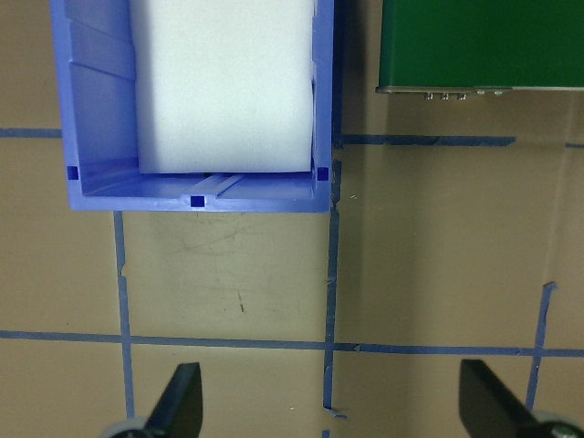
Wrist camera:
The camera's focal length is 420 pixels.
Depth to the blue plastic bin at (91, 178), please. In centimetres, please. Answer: 34.0 centimetres from the camera.
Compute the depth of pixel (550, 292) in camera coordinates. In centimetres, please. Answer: It's roughly 46.9 centimetres from the lens.
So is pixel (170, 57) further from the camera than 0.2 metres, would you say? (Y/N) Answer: Y
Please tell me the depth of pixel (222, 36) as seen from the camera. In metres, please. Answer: Depth: 0.400 metres.
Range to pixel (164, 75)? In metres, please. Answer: Roughly 0.409 metres.
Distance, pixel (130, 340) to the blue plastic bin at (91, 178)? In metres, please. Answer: Looks like 0.247 metres.
